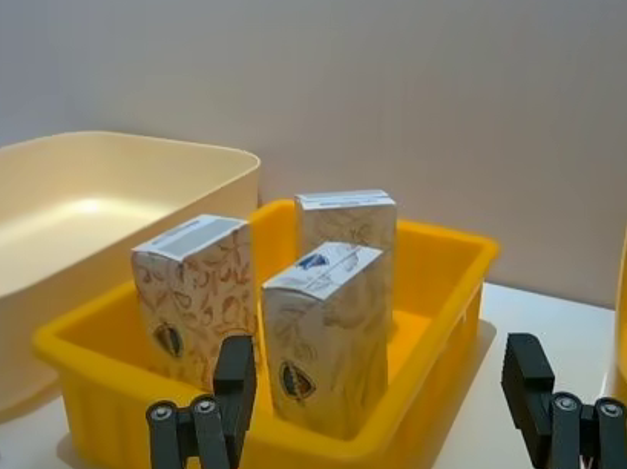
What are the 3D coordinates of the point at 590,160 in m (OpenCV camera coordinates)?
(0.209, -0.056, 0.442)

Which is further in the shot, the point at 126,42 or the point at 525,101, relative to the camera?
the point at 126,42

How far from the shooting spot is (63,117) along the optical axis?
70.0 cm

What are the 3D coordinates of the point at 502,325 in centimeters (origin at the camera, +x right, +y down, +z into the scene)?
(14.2, 6.9, 44.7)

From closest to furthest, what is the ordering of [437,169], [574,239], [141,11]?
[574,239], [437,169], [141,11]

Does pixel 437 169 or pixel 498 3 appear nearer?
pixel 498 3

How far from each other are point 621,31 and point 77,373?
1.310 feet

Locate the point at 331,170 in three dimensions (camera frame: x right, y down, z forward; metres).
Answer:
(0.017, -0.058, 0.552)

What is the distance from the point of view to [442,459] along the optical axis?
0.324 m

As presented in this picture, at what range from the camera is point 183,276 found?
304 millimetres

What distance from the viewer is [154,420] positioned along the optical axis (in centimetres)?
14.6

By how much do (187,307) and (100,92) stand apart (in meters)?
0.429

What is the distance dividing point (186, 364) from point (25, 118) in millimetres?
535

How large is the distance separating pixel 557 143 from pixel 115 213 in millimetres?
441

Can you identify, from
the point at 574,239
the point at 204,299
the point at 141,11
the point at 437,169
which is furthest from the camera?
the point at 141,11

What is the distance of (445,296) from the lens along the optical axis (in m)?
0.433

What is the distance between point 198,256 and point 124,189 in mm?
377

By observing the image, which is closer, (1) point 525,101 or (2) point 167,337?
(2) point 167,337

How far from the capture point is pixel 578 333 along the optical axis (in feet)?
1.440

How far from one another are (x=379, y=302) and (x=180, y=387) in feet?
0.362

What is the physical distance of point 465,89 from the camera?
1.536 feet

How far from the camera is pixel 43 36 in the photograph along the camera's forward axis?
66.8 cm

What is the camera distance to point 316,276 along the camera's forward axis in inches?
11.03
